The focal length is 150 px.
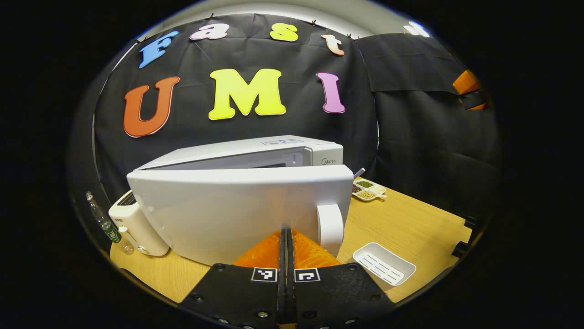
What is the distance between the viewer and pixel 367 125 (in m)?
0.79

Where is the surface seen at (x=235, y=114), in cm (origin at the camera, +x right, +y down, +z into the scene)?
(-23.8, -25.5, 55.7)

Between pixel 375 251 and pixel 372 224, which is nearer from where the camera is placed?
pixel 375 251

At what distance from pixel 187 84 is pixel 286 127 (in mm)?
530

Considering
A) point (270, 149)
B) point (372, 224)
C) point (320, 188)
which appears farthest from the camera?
point (372, 224)

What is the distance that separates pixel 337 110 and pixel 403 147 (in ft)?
1.83

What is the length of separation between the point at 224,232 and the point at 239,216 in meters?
0.04

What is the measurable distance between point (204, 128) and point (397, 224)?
78.5cm

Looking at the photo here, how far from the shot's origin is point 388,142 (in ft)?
2.60

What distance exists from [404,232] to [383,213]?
0.11m

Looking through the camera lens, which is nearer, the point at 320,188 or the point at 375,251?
the point at 320,188

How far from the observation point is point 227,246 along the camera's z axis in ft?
0.45

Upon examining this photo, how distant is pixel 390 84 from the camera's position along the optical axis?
2.245ft

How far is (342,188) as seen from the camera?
0.405 ft

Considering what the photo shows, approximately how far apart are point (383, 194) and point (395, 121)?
626mm

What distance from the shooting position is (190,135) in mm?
479

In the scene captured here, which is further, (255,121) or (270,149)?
(255,121)

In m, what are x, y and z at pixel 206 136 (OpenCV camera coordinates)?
(-0.348, -0.138, 0.516)

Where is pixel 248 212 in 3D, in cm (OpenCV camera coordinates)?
(-3.9, 4.8, 12.4)

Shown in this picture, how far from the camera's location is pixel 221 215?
124mm

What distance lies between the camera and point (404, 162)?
2.648 feet

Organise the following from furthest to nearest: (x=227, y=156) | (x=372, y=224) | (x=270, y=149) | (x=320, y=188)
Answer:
(x=372, y=224), (x=270, y=149), (x=227, y=156), (x=320, y=188)

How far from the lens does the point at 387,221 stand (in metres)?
0.33
